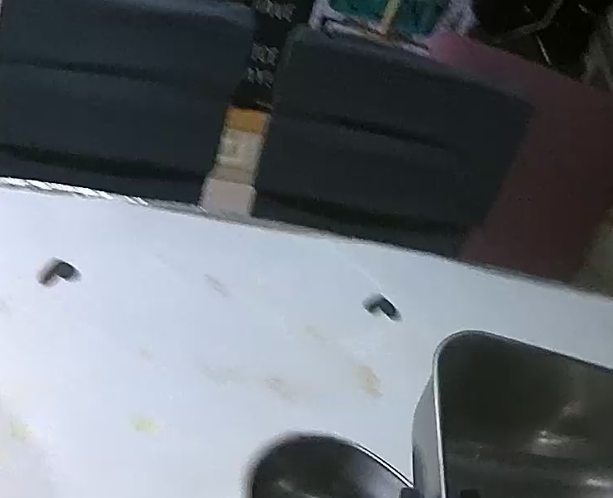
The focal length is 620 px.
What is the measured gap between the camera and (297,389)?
39.7 centimetres

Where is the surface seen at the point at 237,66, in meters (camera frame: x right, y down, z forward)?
(-0.100, -0.248, 0.811)

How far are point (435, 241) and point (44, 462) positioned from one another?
763 mm

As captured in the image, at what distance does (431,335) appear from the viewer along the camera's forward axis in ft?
1.567

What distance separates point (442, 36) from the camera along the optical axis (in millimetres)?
1742

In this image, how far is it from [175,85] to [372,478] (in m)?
0.664

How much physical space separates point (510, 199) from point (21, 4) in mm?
1603

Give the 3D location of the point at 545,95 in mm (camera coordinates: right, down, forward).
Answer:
(709, -497, 1765)

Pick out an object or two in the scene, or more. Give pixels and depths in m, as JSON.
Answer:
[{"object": "table", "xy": [115, 352], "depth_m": 0.385}, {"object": "chairs", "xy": [115, 80], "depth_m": 0.820}, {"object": "steel tray", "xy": [577, 459], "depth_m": 0.198}, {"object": "round steel bowl", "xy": [321, 488], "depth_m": 0.317}]

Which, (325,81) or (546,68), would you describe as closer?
(325,81)

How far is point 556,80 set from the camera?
173.2 cm

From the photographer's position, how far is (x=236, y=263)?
0.495m

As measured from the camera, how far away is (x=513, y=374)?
0.631 ft

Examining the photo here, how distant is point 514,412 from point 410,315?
0.977ft

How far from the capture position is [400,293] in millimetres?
518

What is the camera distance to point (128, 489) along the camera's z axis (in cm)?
30.4

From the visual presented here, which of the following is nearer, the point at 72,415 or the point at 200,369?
the point at 72,415
